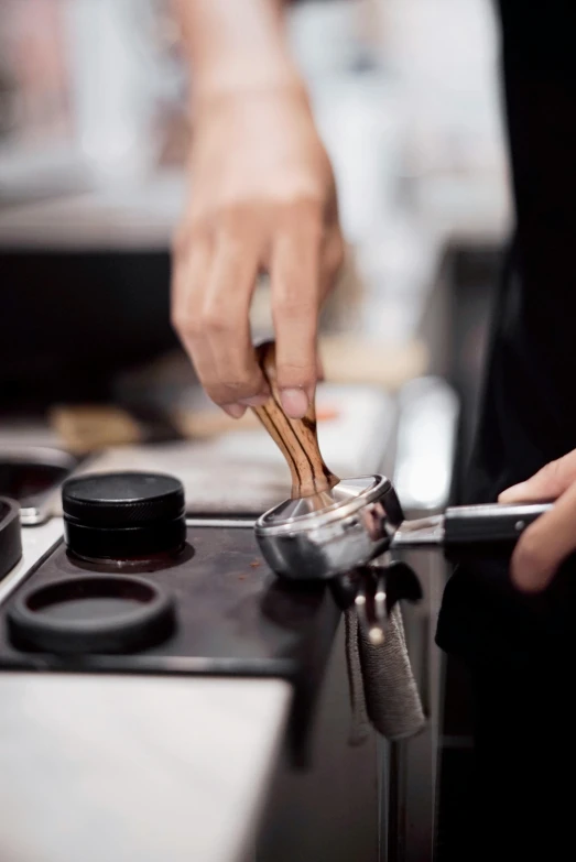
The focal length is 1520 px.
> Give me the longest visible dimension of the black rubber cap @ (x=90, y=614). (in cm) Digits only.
7.0
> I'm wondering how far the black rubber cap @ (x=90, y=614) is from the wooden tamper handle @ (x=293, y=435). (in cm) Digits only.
13.8
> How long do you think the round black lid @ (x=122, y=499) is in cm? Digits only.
5.7
